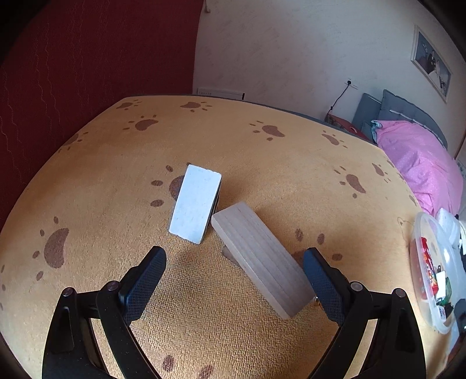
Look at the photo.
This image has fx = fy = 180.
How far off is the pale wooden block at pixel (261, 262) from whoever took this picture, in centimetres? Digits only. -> 10.9
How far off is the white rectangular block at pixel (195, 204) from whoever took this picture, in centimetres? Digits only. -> 13.7
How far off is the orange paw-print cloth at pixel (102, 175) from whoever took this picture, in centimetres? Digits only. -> 17.0
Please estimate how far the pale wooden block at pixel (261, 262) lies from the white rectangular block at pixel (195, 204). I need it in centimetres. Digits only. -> 6.6
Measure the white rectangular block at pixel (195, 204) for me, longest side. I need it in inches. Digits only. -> 2.3
